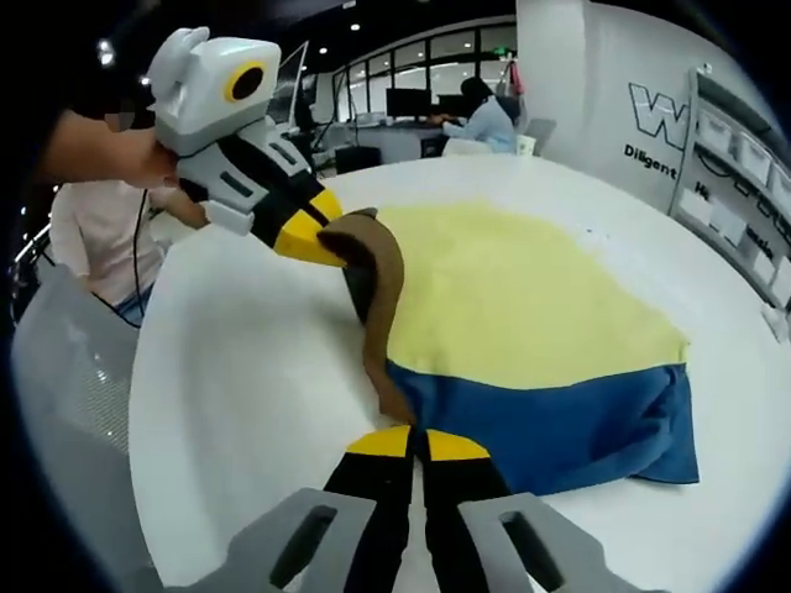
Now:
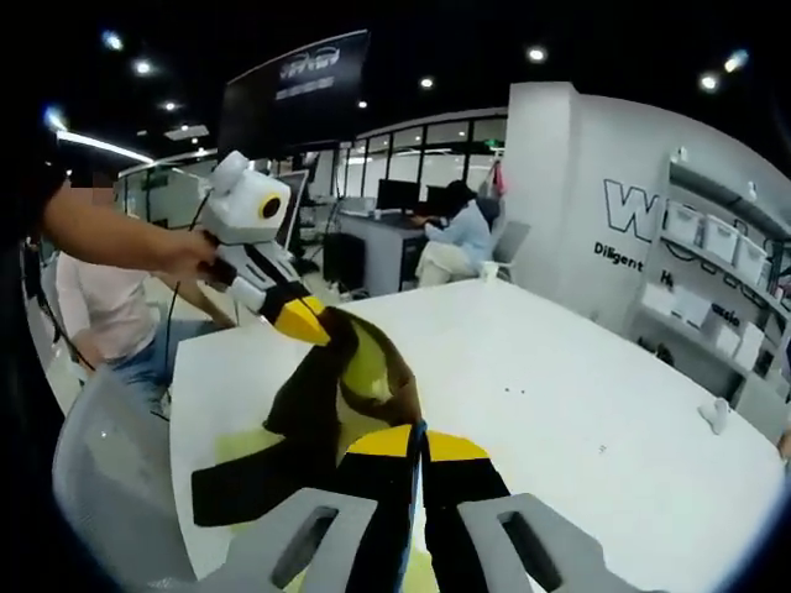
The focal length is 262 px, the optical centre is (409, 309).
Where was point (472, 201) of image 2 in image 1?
[491, 97]
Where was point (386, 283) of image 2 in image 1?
hidden
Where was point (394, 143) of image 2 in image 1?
[396, 62]
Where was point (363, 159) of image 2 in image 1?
[365, 82]
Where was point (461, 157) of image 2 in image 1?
[471, 66]
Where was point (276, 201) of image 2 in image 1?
moved
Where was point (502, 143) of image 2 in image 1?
[513, 50]
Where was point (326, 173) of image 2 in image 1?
[328, 96]
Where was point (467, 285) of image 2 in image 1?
[500, 157]
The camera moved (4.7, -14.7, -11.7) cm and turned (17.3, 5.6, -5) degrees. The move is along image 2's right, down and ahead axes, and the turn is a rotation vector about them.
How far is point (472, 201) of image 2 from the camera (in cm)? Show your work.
In image 1: (491, 97)
Lens distortion: too large to triangulate
Estimated depth: about 196.5 cm
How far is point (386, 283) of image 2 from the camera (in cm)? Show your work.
In image 1: hidden, so can't triangulate
Estimated depth: about 247.2 cm
